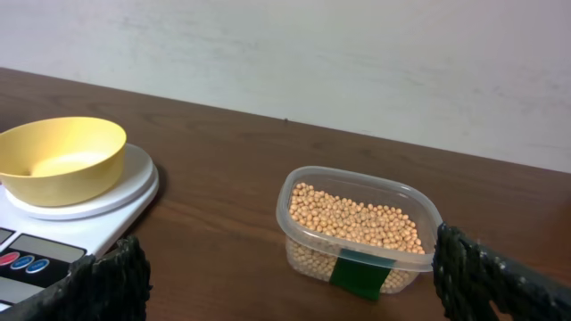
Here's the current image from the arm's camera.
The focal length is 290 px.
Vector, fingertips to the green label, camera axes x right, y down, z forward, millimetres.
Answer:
(71, 73, 168)
